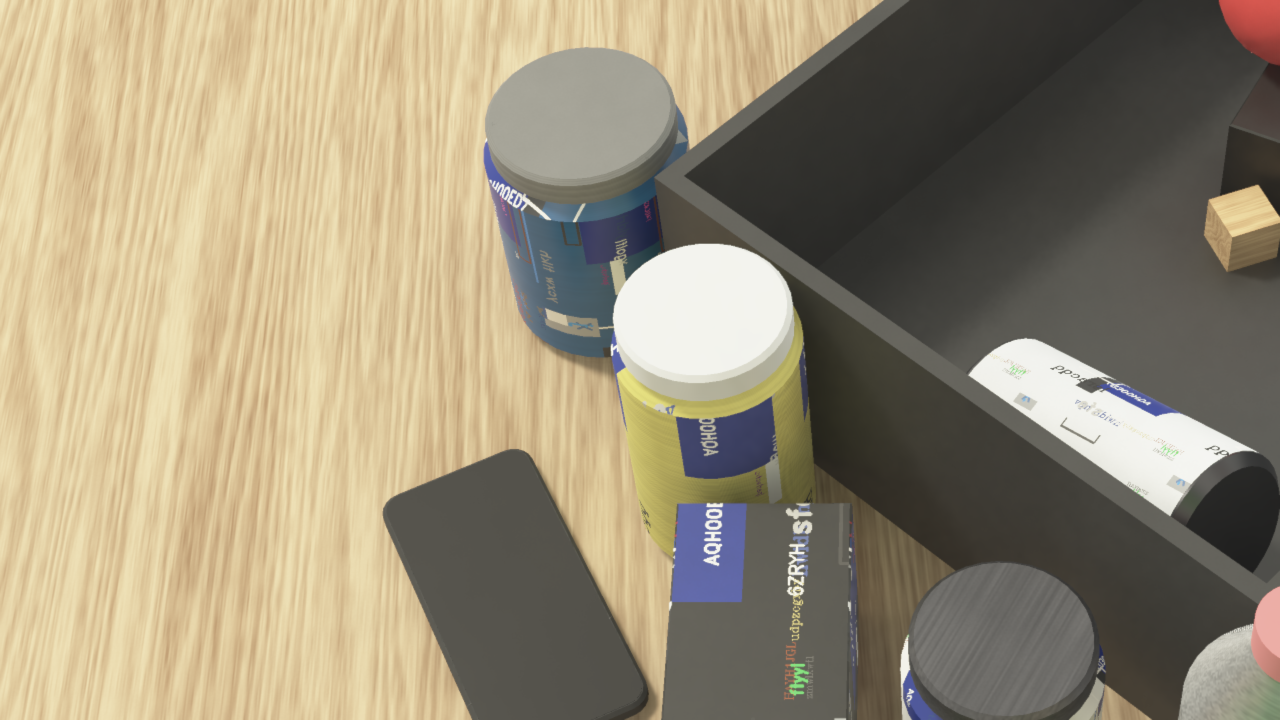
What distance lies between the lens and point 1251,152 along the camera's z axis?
1.001 meters

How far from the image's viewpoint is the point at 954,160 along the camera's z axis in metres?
1.068

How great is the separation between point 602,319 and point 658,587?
12.3 cm

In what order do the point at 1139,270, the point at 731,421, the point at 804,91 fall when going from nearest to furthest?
the point at 731,421
the point at 804,91
the point at 1139,270

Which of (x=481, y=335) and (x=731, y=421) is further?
(x=481, y=335)

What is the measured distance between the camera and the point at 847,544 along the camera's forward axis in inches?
33.66

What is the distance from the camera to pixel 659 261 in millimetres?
880

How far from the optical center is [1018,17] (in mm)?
1042

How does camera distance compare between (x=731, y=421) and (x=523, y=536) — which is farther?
(x=523, y=536)

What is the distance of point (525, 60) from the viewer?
1.144 metres

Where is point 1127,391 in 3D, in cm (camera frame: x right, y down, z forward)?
(18.7, 1.2, 88.6)

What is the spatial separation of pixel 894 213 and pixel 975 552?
0.202 metres

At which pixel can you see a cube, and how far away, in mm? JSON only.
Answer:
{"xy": [1242, 228], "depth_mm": 994}

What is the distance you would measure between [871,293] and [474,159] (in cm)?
21.0

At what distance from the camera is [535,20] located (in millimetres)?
1161

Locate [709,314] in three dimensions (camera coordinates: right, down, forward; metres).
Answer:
(0.026, -0.017, 0.861)

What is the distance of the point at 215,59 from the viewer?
1.168 metres

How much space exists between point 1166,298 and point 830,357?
188 millimetres

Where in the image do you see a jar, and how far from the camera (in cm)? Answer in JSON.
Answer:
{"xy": [711, 384], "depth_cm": 84.5}
